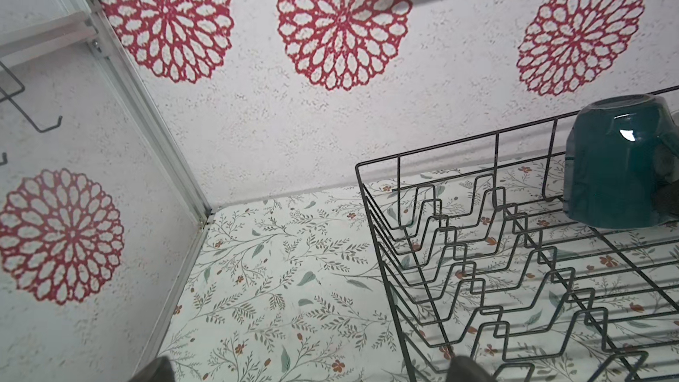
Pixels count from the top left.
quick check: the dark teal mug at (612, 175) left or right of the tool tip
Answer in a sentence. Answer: For alignment with the dark teal mug at (612, 175), the direction of travel is right.
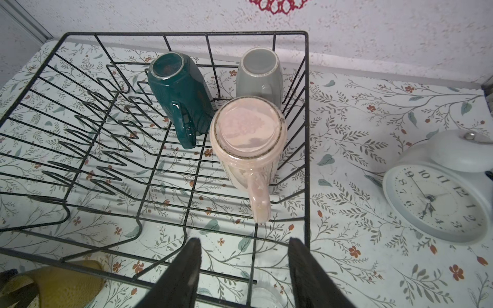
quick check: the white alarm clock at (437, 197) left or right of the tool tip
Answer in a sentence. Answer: For alignment with the white alarm clock at (437, 197), the direction of travel is right.
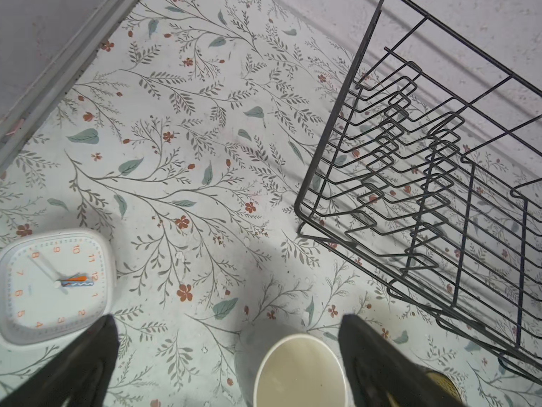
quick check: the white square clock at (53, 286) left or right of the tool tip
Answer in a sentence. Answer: For alignment with the white square clock at (53, 286), the direction of travel is left.
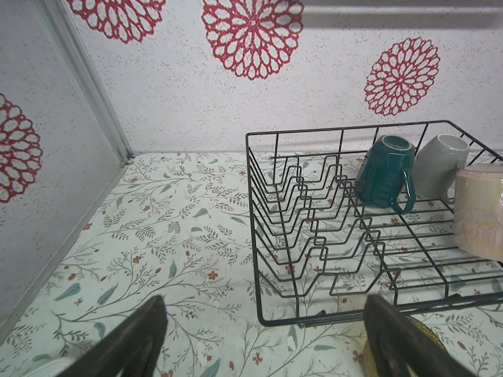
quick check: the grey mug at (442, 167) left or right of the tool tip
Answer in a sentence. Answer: For alignment with the grey mug at (442, 167), the direction of travel is right.
